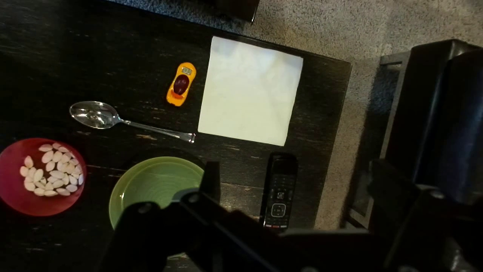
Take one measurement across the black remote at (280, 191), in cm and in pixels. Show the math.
True size ≈ 5.8 cm
Edges: (264, 189), (293, 194)
Size in pixels = √((293 − 264)² + (194 − 189)²) = 29 px
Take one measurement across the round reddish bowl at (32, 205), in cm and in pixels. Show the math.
True size ≈ 12.4 cm
Edges: (43, 138), (43, 215)
Size in pixels = 215 − 138 = 77 px
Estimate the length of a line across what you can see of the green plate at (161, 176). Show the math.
True size ≈ 16.4 cm
Edges: (109, 202), (198, 166)
Size in pixels = √((198 − 109)² + (202 − 166)²) = 96 px
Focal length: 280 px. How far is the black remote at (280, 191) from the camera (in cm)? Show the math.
Distance from the camera = focal length × true size / size in pixels = 280 × 5.8 / 29 = 56.0 cm
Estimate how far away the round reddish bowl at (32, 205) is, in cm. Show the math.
Distance from the camera = focal length × true size / size in pixels = 280 × 12.4 / 77 = 45.1 cm
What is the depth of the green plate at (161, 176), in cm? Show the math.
Distance from the camera = focal length × true size / size in pixels = 280 × 16.4 / 96 = 47.8 cm
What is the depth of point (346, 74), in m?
0.53
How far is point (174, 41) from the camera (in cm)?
45.7
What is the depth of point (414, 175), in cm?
75.8
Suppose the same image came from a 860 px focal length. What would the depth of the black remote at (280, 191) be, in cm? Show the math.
Distance from the camera = focal length × true size / size in pixels = 860 × 5.8 / 29 = 172.0 cm
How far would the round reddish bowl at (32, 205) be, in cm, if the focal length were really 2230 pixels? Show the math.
Distance from the camera = focal length × true size / size in pixels = 2230 × 12.4 / 77 = 359.1 cm
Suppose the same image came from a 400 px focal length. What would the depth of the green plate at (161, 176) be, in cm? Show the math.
Distance from the camera = focal length × true size / size in pixels = 400 × 16.4 / 96 = 68.3 cm
